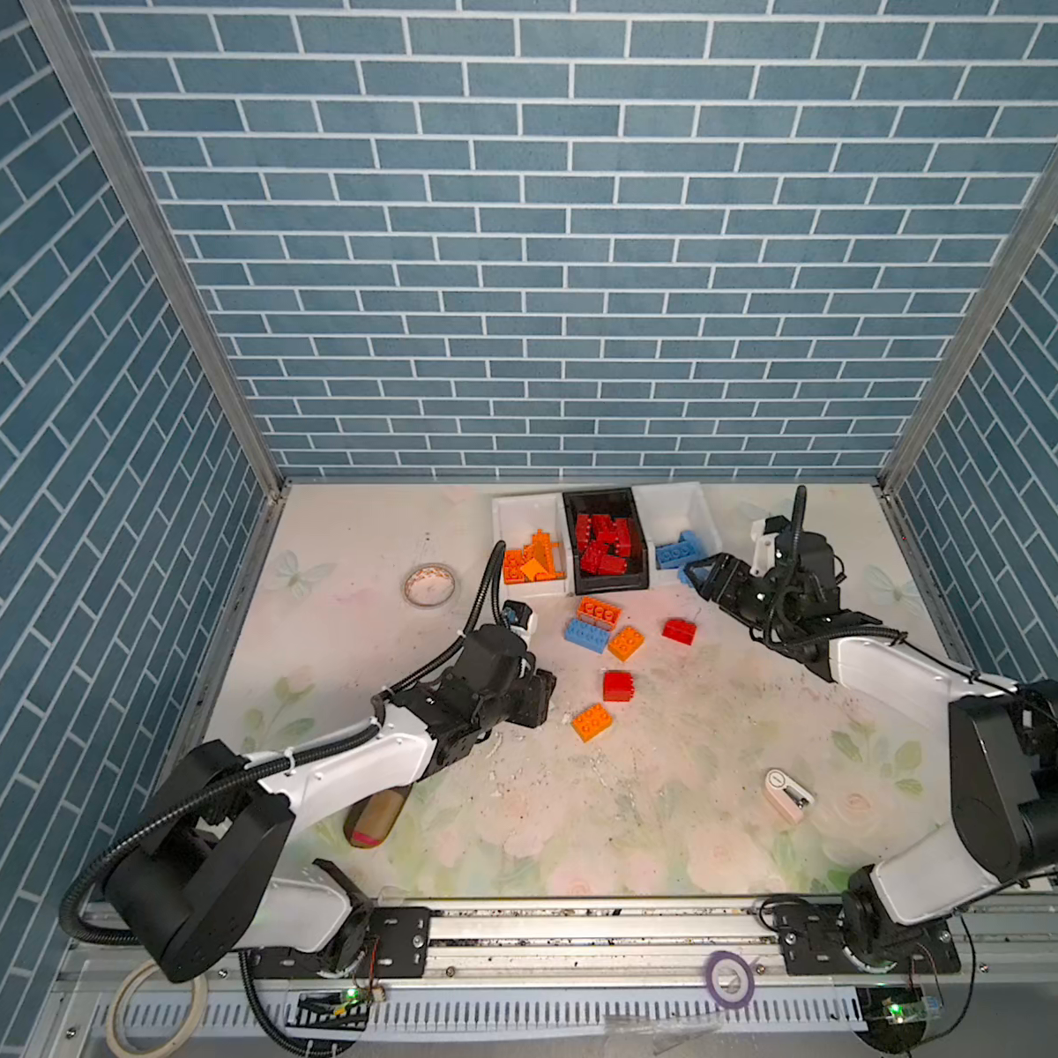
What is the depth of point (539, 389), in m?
1.112
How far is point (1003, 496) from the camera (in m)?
0.970
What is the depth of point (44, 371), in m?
0.711
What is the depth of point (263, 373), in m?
1.087
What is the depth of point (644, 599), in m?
1.055
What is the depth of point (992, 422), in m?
0.995
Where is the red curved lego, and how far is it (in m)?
(673, 629), 1.020 m
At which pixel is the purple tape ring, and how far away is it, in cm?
(730, 980), 73.1 cm
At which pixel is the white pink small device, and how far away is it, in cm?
(786, 793), 84.6 cm
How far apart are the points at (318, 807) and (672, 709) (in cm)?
57.0
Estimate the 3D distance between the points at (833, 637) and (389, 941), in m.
0.607
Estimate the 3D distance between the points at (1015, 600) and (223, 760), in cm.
102.4
